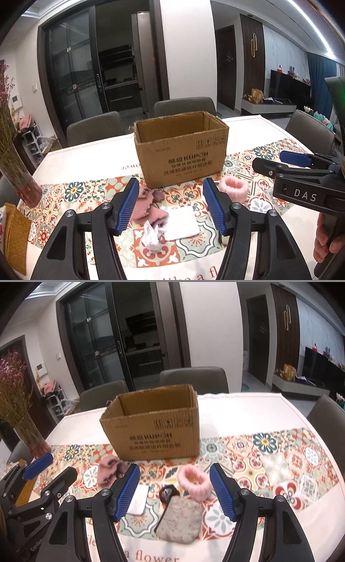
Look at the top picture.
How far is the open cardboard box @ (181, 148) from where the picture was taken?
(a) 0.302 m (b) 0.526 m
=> a
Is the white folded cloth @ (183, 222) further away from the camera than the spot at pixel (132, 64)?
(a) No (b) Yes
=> a
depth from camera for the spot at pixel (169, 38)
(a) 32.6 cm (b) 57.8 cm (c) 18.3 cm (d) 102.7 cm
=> d
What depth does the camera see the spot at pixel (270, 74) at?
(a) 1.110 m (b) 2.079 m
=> b
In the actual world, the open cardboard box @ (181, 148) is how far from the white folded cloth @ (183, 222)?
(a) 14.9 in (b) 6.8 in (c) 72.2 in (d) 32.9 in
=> b
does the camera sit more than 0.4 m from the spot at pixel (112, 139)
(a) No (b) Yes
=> b
